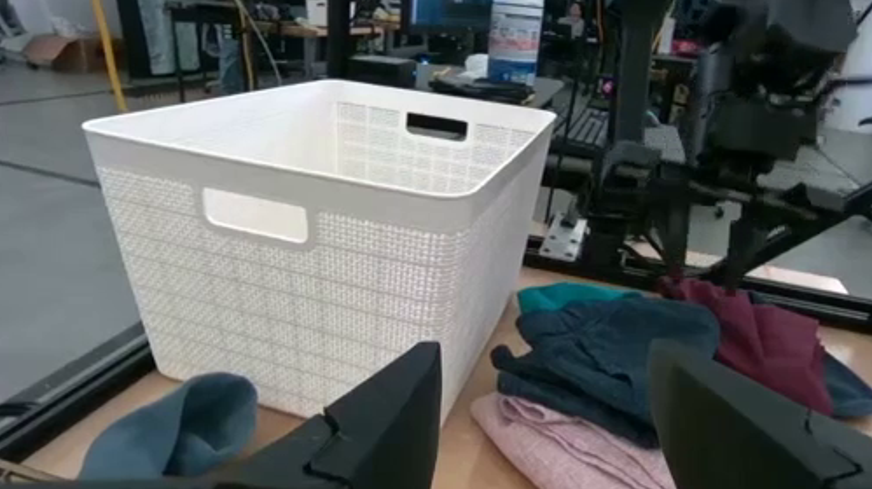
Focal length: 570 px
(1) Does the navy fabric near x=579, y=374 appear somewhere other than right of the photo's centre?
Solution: no
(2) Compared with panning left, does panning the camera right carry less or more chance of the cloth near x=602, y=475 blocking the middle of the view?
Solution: more
